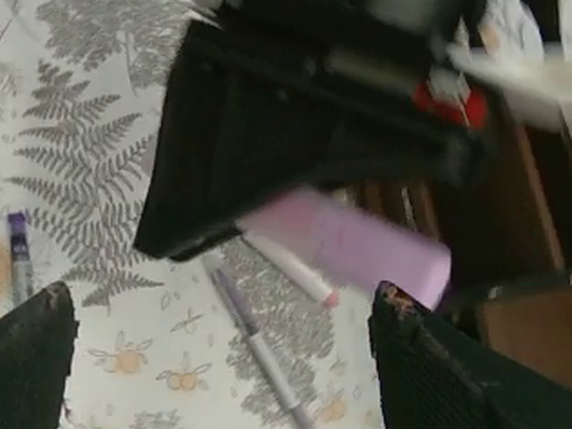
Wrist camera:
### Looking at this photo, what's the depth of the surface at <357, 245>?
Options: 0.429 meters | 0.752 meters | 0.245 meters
0.245 meters

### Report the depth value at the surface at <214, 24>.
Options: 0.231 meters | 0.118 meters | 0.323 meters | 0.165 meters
0.231 meters

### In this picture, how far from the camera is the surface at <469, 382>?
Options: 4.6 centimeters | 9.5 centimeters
9.5 centimeters

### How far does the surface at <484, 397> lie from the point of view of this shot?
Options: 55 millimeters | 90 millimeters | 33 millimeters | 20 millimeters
90 millimeters

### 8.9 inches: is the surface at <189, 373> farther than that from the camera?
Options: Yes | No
Yes

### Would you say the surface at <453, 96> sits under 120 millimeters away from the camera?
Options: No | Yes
No

